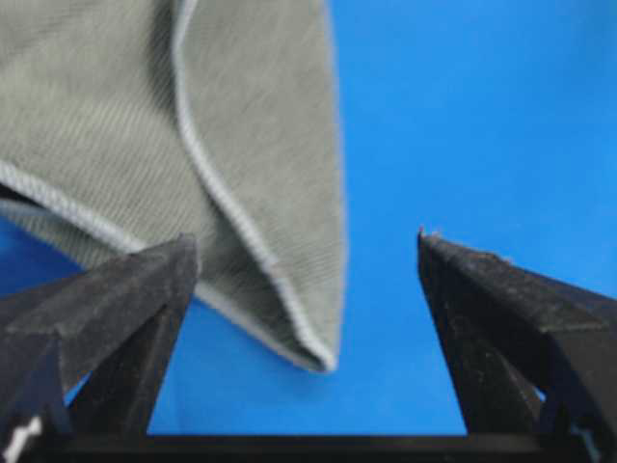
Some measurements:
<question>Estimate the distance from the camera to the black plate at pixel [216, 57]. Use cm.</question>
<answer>I can't answer that: there isn't a black plate in the photo.</answer>
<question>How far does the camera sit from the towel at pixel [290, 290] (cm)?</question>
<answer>That's 21.9 cm.</answer>
